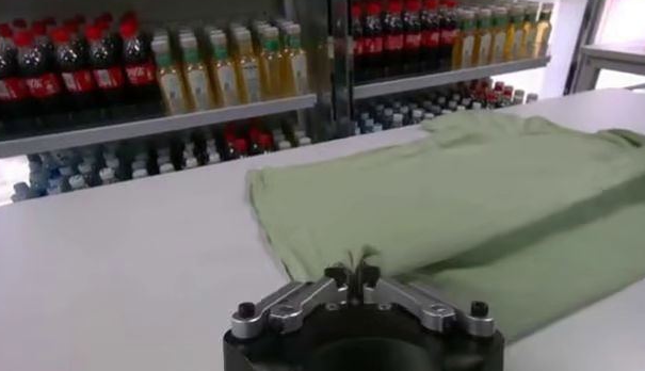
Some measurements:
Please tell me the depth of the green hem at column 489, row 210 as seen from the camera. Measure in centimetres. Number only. 38.1
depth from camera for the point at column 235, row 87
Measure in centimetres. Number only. 100.5
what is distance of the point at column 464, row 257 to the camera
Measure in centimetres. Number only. 32.7
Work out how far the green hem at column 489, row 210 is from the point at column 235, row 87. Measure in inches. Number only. 32.2
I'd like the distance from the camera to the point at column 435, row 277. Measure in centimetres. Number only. 30.2
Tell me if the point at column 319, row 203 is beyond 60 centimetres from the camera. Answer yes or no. no
